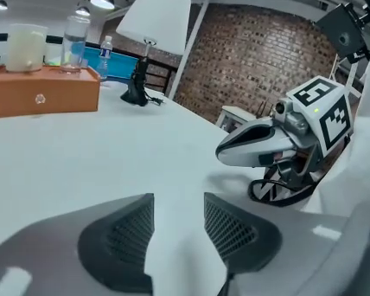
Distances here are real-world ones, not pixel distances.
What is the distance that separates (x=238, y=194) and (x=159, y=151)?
0.504ft

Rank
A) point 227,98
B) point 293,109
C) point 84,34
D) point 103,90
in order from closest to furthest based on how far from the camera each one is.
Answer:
point 293,109 < point 84,34 < point 103,90 < point 227,98

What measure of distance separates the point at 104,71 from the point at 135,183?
0.693 metres

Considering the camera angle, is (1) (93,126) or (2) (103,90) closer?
(1) (93,126)

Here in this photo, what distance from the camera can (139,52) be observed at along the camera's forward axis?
9.063 feet

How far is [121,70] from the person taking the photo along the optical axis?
683mm

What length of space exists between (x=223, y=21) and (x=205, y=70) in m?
0.930

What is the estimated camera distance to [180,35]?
0.882ft

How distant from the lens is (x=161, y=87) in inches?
92.20

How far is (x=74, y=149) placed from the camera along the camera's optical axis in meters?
0.153

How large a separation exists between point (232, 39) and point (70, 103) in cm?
231.7

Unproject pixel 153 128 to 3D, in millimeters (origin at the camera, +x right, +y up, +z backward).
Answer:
(-73, 44, -295)

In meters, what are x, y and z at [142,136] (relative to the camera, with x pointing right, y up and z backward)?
(-0.084, 0.022, -0.253)

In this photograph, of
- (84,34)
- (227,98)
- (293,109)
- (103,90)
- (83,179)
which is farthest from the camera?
(227,98)

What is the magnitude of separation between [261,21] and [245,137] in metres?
2.332

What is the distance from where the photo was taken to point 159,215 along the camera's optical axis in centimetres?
13.7

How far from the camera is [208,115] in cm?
218.1

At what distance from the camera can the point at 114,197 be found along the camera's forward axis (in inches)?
5.20

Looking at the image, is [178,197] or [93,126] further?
[93,126]

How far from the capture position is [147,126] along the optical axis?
0.290m

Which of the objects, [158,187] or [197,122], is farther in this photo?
[197,122]

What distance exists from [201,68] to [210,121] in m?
0.942

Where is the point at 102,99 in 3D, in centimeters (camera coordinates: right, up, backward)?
(-24.0, 13.4, -32.1)
